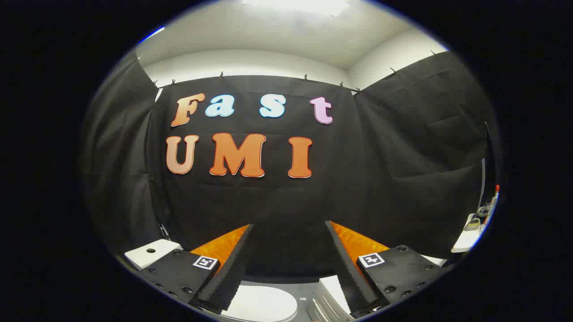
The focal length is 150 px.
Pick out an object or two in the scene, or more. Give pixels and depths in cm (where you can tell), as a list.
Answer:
- black cloth wall (403, 156): 88.3 cm
- toilet lid (264, 304)

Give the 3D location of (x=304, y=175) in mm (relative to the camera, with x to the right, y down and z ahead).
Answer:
(100, 68, 1073)

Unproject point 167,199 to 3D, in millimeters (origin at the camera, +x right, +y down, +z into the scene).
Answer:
(-1069, 321, 902)

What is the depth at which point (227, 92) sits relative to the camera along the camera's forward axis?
3.481 ft

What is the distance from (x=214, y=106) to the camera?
1.022 meters

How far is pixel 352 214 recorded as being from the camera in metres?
1.061

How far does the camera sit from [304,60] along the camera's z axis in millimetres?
1607

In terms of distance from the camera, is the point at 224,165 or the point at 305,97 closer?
the point at 224,165

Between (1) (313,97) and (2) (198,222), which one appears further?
(1) (313,97)

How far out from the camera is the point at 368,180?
113.9 centimetres

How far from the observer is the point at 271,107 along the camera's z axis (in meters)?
1.115

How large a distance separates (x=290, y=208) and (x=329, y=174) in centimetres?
41.4

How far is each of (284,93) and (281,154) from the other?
66.4 cm

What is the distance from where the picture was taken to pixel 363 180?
1.131 metres

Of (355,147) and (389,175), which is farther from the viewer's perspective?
(355,147)

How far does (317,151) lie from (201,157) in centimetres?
89.3

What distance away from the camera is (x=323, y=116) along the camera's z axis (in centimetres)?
119.7

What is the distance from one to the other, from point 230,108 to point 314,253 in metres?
1.528
